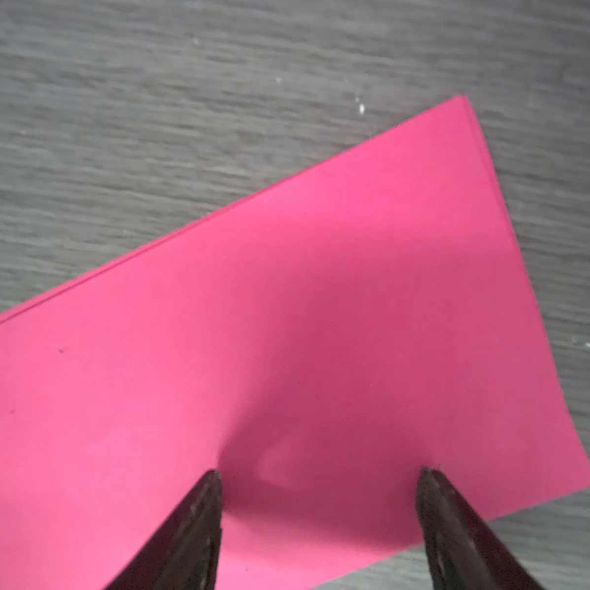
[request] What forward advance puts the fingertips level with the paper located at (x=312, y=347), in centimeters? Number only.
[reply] 1.2
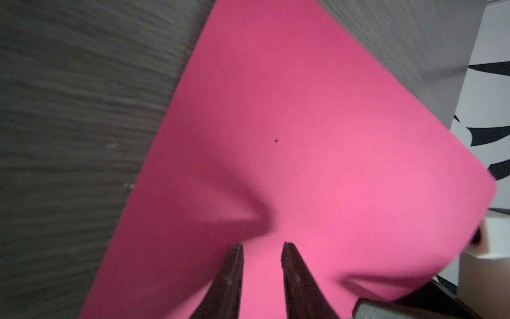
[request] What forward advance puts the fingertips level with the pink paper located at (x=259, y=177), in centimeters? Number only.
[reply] 1.4
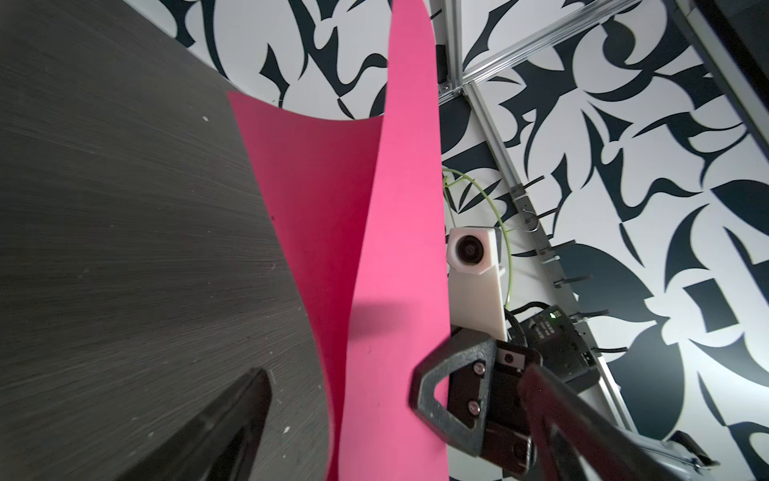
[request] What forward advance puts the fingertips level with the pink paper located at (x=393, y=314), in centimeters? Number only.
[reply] 1.8
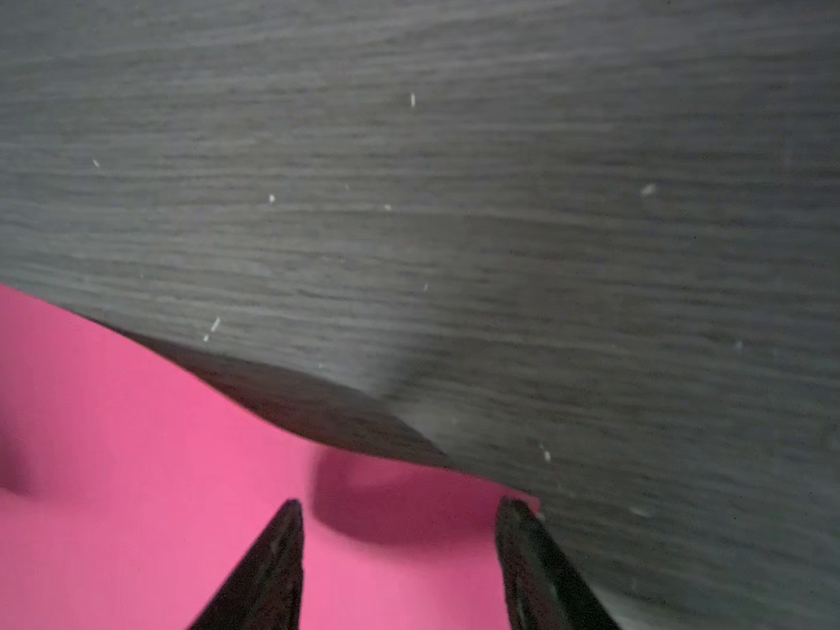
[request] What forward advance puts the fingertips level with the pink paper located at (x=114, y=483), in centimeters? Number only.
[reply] 2.8
